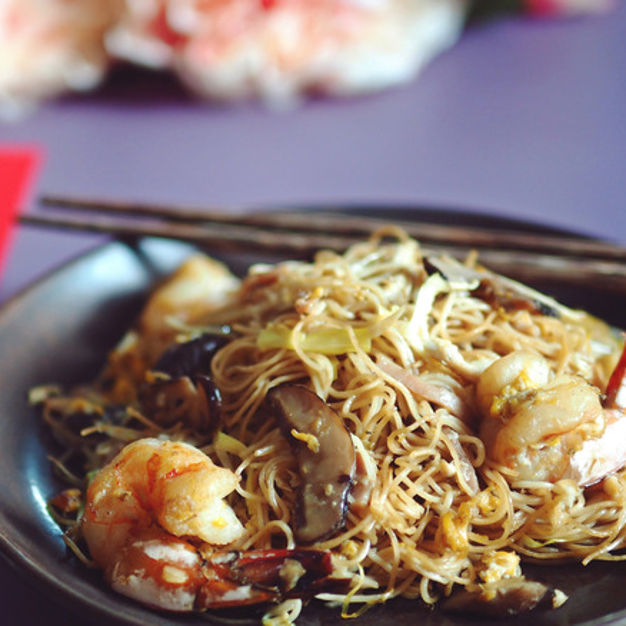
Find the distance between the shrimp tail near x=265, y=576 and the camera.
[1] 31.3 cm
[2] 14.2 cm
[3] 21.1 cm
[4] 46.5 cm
[1]
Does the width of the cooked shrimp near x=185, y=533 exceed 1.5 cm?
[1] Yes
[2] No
[1]
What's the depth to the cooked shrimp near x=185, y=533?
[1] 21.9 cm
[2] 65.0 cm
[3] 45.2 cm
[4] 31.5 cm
[4]
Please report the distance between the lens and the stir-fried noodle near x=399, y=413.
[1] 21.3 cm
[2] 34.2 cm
[2]
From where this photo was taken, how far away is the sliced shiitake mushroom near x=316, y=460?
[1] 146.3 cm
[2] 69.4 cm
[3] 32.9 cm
[3]
